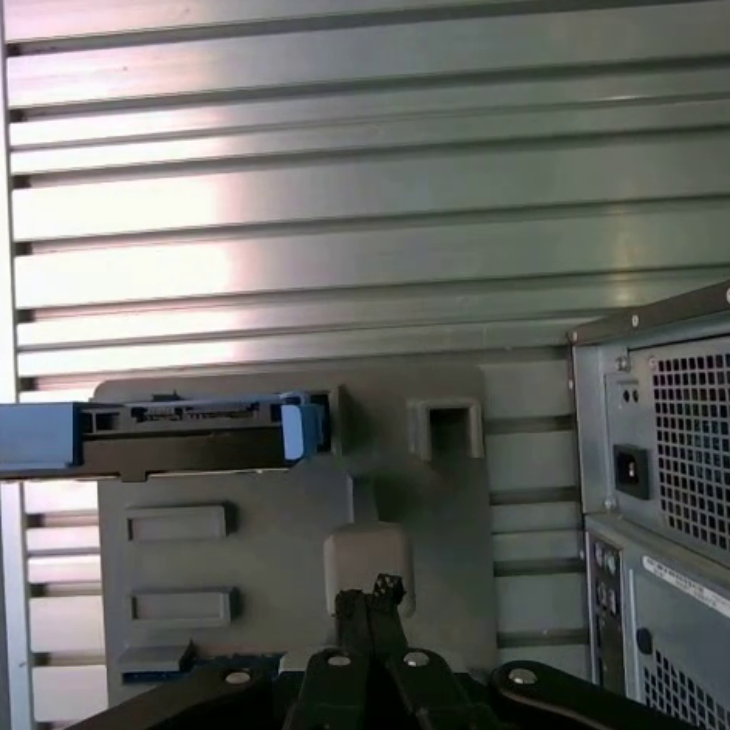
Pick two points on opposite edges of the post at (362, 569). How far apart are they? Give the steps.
True size: about 2.9 cm
Edges: (325, 569), (413, 569)
Size in the image = 413 - 325 = 88 px
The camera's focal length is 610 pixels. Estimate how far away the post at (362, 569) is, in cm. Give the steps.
Distance = focal length * true size / size in the image = 610 * 2.9 / 88 = 20.1 cm
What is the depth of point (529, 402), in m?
0.343
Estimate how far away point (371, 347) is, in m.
0.348
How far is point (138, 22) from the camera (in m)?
0.357
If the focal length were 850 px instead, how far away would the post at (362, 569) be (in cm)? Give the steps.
Distance = focal length * true size / size in the image = 850 * 2.9 / 88 = 28.0 cm
